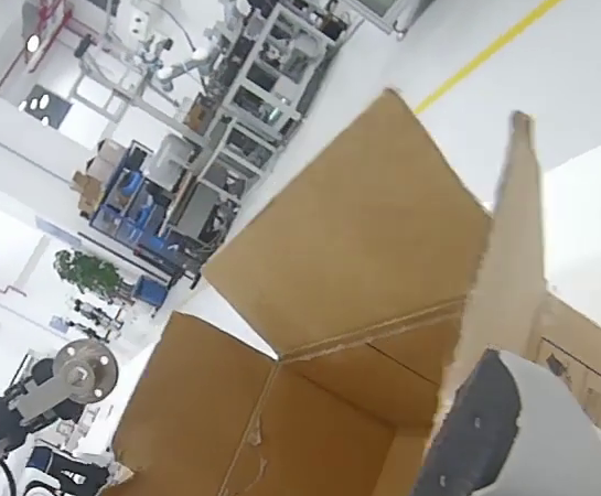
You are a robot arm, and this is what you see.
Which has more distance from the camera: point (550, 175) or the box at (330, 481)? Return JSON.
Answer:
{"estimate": "point (550, 175)"}
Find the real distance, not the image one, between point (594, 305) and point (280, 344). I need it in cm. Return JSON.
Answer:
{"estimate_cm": 26.1}
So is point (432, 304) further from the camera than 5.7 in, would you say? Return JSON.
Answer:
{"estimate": true}
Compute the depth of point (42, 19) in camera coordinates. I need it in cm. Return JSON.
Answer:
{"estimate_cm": 803.8}
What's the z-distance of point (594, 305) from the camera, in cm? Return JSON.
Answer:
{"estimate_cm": 45.1}
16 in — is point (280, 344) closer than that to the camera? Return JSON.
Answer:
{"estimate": false}
